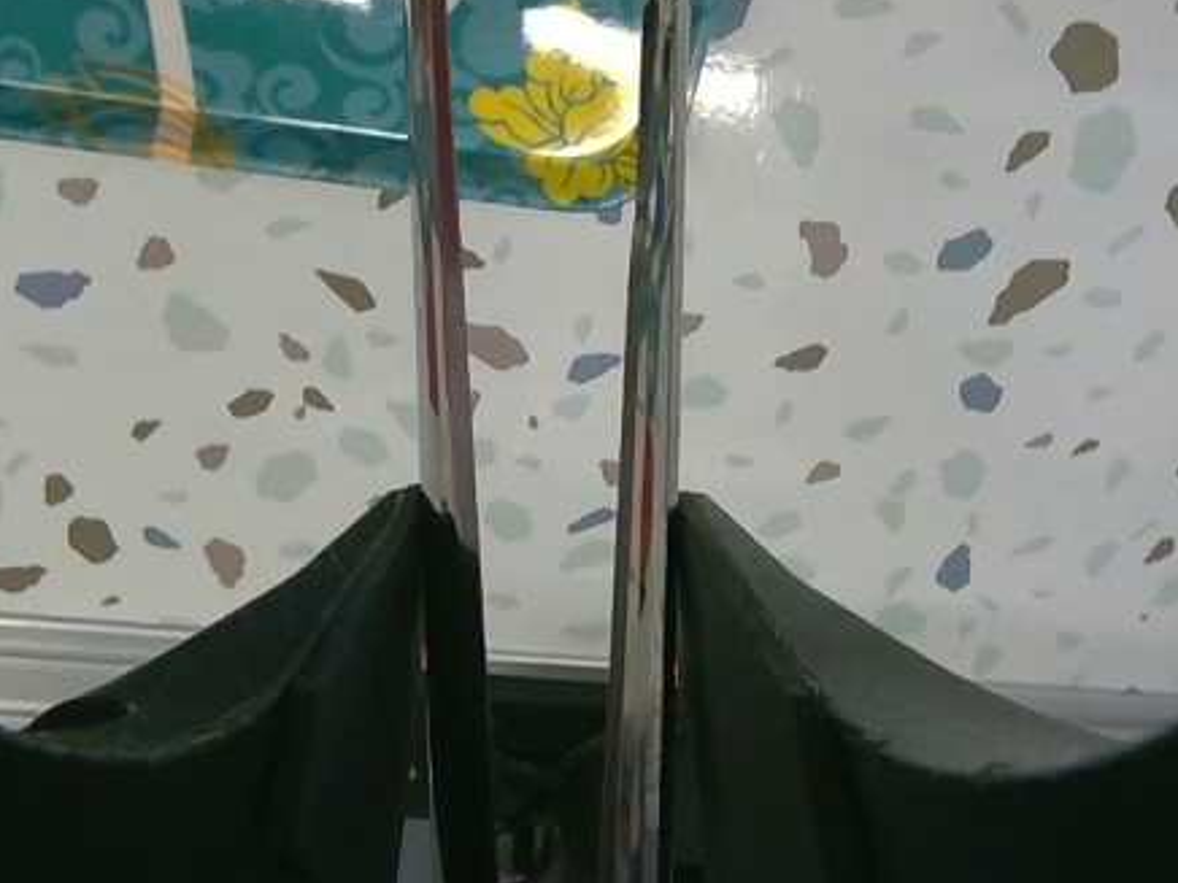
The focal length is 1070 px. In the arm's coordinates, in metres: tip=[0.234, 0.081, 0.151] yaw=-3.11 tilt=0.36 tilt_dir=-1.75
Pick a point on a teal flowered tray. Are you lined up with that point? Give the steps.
Teal flowered tray: pixel (217, 28)
Spot straight below the gripper: (512, 197)
Offset right in the image ≈ -0.067 m
Offset up in the image ≈ 0.039 m
Image right, in the arm's axes = (cos(yaw), sin(yaw)) = (cos(-3.11), sin(-3.11)) = (-1.000, -0.032)
Image up, in the arm's axes = (-sin(yaw), cos(yaw)) = (0.032, -1.000)
Move = offset right × image right + offset up × image up = -0.067 × (-1.000, -0.032) + 0.039 × (0.032, -1.000) = (0.068, -0.037) m
Goal = tip + move = (0.234, 0.081) + (0.068, -0.037) = (0.302, 0.044) m
Distance to move = √(0.068² + (-0.037)²) = 0.077 m
Lined up (within 0.02 m)? 0.077 ≥ 0.02, so no
